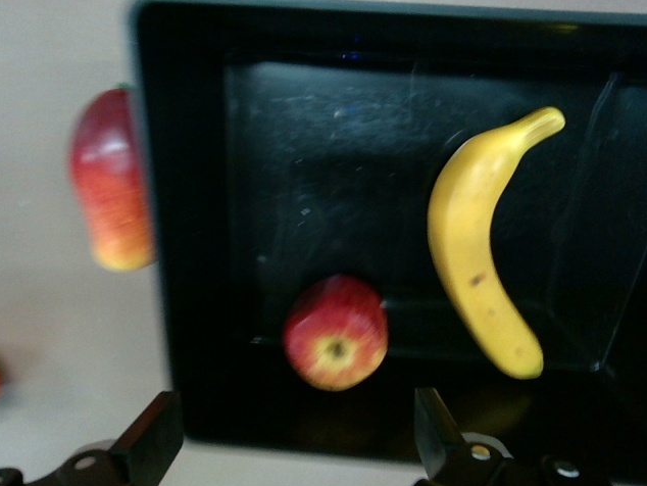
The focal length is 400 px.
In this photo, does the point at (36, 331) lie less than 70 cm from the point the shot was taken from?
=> Yep.
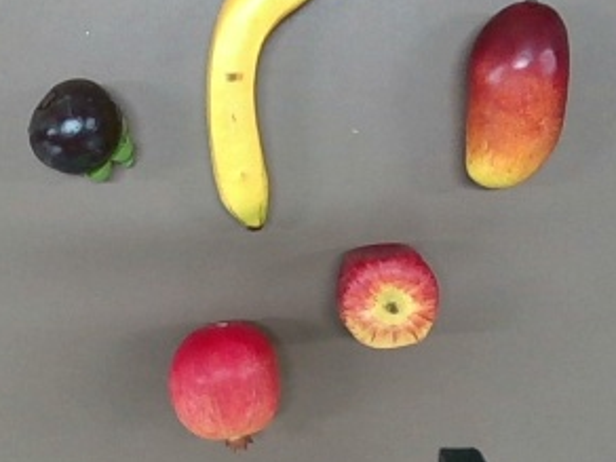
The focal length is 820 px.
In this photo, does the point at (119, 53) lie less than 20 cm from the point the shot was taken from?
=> Nope.
